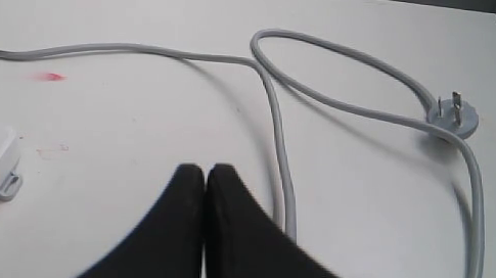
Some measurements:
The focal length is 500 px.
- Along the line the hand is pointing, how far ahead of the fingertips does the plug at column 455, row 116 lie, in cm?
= 28.6
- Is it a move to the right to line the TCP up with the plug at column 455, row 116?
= Yes
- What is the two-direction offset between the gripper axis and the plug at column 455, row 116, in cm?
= right: 21.8; down: 9.9
